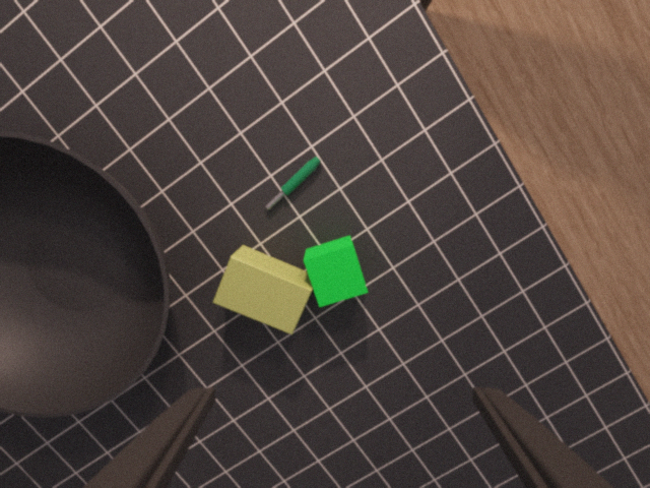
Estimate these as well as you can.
(1) Please tell me the depth of the bowl at (73, 282) as seen from the camera.
[a] 13 centimetres [b] 29 centimetres
Solution: b
(2) Is the cube at (334, 271) at less than 17 centimetres from the camera?
[a] Yes [b] No
Solution: b
(3) Which is farther from the spot the photo was taken from, the block at (264, 289) or pixel (515, 376)?
[a] pixel (515, 376) [b] the block at (264, 289)
Solution: a
(4) What distance is pixel (429, 449) from the camera at?
[a] 32 centimetres [b] 50 centimetres [c] 79 centimetres
Solution: a
